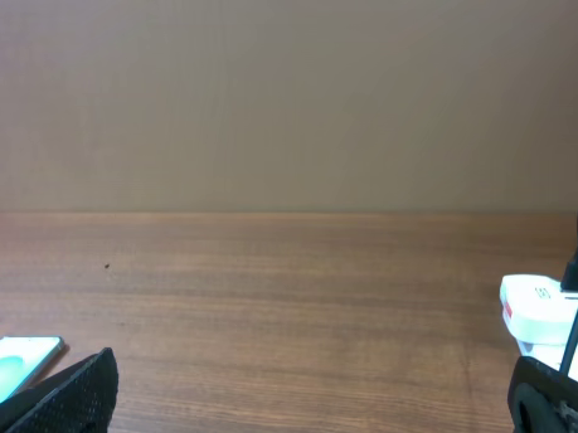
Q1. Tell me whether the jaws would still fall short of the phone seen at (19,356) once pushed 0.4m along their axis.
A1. no

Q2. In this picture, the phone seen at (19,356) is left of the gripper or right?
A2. left

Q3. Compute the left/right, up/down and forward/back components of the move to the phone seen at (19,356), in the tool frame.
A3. left by 0.272m / down by 0.193m / forward by 0.215m

